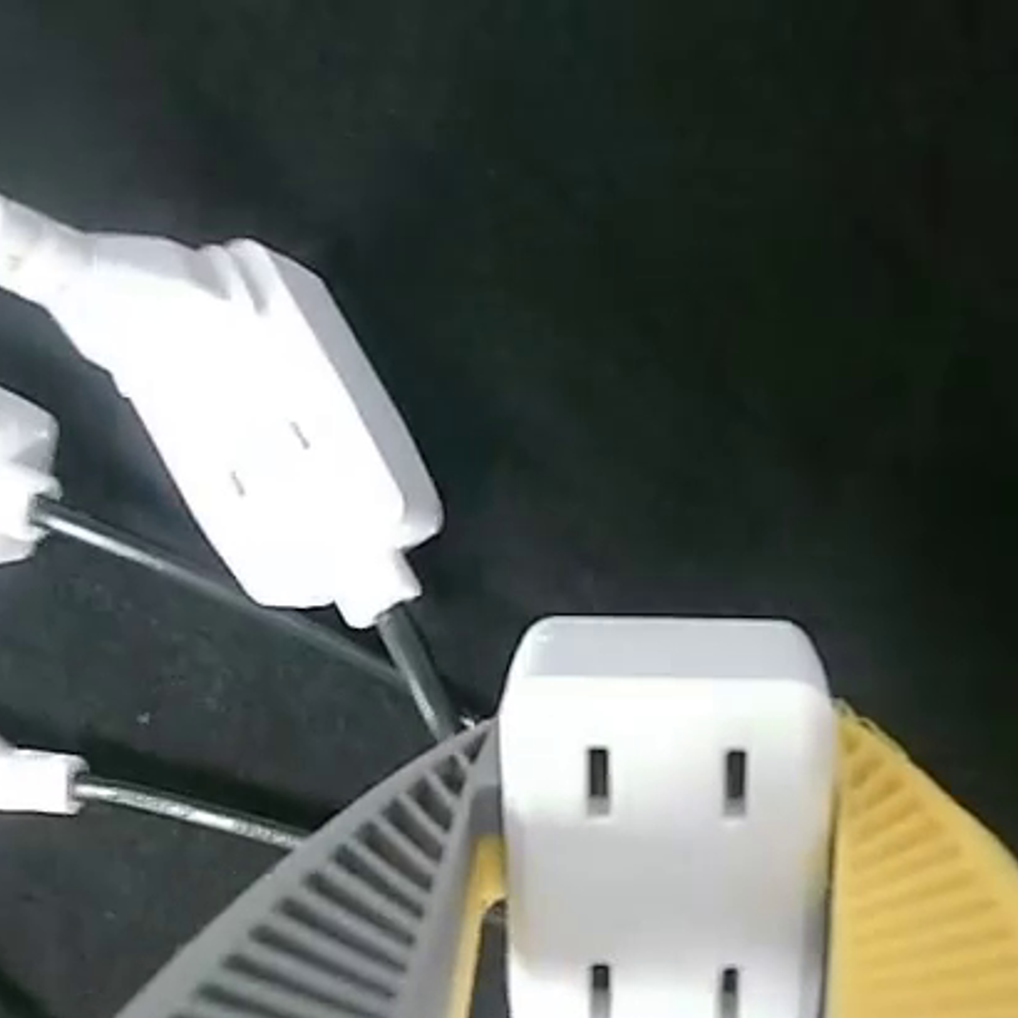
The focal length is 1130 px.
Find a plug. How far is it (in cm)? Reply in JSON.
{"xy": [281, 440], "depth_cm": 15.9}
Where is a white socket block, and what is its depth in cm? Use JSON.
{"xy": [669, 746], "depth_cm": 10.9}
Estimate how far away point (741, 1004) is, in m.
0.118
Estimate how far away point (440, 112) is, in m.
0.175
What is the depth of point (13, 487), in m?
0.180
